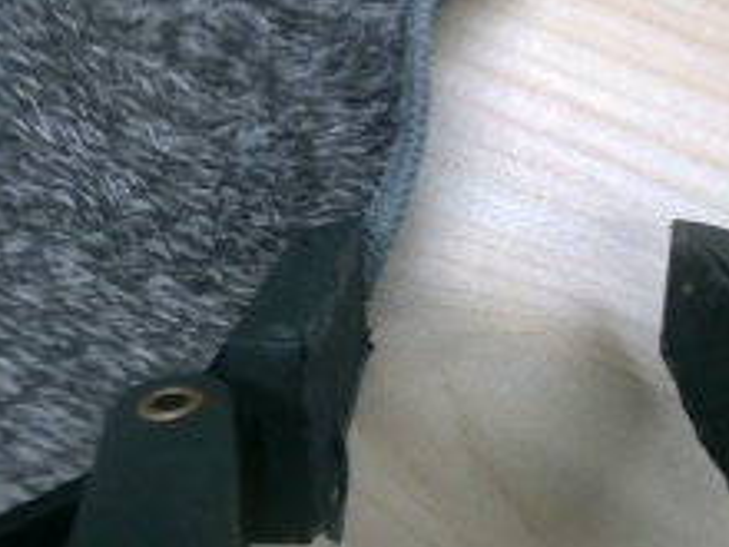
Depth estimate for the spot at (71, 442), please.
approx. 3.7 inches
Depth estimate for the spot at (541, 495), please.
approx. 4.2 inches
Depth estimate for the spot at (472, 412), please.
approx. 4.4 inches
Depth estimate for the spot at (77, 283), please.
approx. 3.9 inches
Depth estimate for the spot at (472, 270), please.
approx. 4.6 inches
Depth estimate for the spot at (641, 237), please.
approx. 4.7 inches
